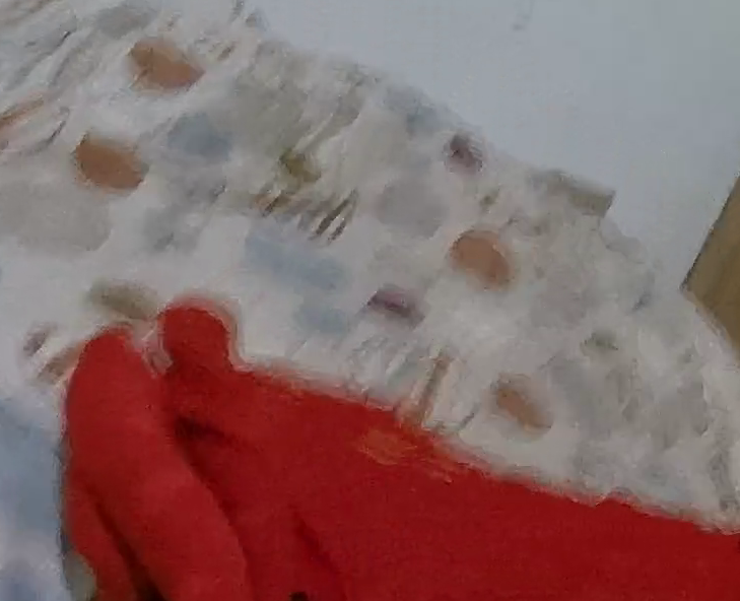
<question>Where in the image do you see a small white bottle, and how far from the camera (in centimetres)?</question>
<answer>I can't tell, because I don't see any small white bottle.</answer>
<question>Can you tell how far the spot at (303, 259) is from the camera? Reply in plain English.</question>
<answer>The camera is 49.6 cm from the spot at (303, 259).</answer>
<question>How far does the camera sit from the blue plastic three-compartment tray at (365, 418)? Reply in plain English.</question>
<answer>No blue plastic three-compartment tray in view, so I can't say.</answer>
